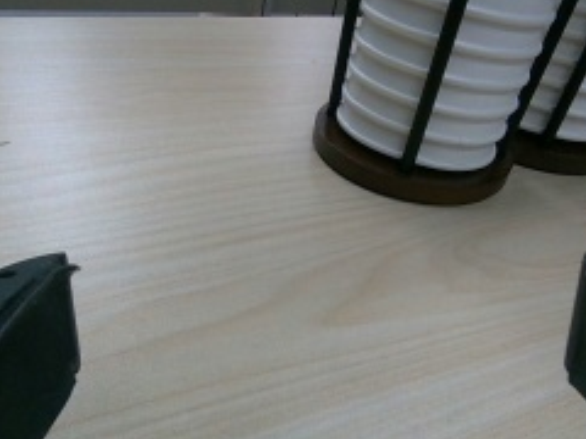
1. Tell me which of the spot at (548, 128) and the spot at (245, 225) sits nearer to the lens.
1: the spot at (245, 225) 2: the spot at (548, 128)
1
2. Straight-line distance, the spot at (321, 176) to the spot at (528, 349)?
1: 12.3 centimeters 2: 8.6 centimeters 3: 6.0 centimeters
1
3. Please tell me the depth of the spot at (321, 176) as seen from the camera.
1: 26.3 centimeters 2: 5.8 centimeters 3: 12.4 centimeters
1
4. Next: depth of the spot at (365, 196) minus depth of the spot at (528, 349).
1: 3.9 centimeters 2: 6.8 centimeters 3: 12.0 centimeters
2
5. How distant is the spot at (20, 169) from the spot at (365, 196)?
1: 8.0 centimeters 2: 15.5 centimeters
2
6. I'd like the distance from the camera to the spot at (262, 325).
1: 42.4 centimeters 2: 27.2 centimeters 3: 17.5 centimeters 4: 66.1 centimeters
3
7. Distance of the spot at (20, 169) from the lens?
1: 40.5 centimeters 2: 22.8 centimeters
2
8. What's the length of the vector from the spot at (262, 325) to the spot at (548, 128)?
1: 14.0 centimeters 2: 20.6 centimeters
2
